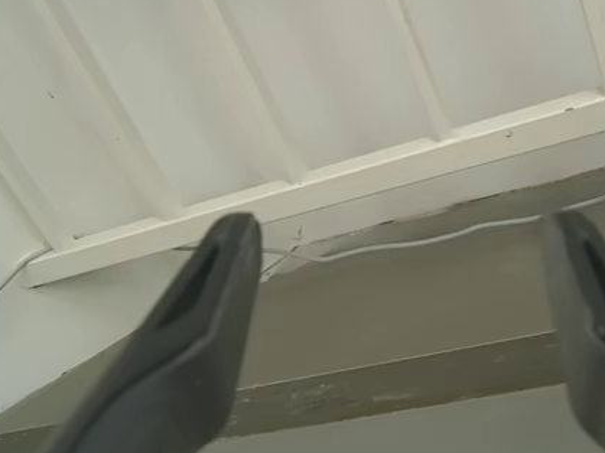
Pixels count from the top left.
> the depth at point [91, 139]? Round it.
From where the picture was taken, point [91, 139] is about 108cm away.
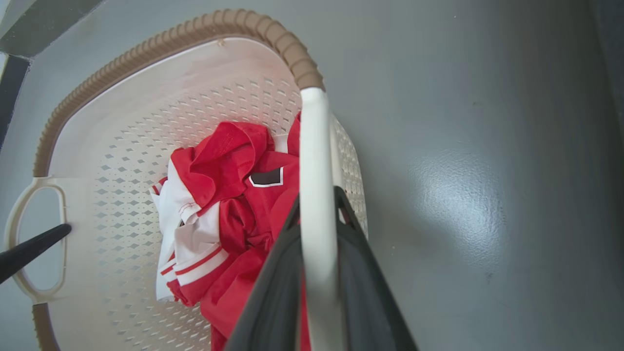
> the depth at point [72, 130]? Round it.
From where the picture was taken, point [72, 130] is about 20cm away.
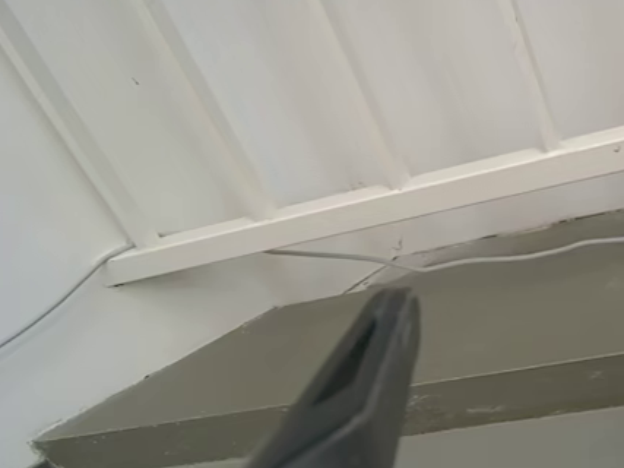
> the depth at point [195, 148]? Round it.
From where the picture was taken, point [195, 148] is about 111cm away.
